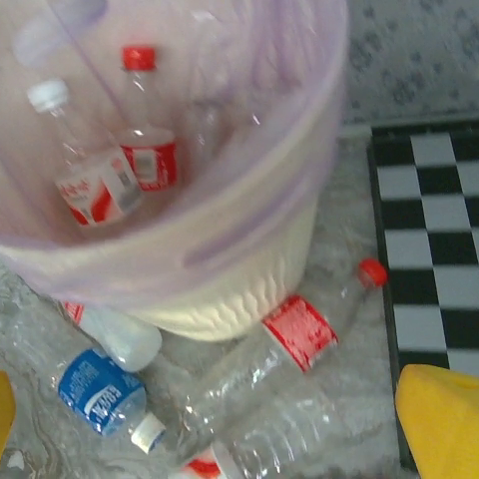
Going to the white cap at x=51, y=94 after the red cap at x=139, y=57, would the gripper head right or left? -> Left
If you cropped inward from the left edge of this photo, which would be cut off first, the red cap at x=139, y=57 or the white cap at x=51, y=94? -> The white cap
